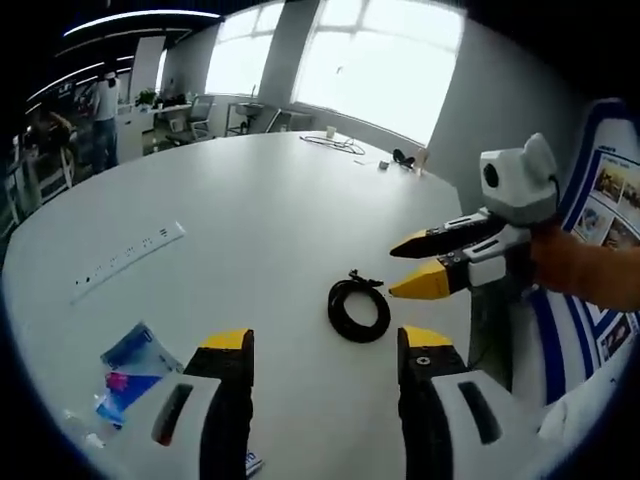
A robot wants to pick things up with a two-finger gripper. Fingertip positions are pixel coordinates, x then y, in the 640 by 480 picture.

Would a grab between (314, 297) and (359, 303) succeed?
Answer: Yes

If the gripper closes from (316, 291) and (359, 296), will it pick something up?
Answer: No

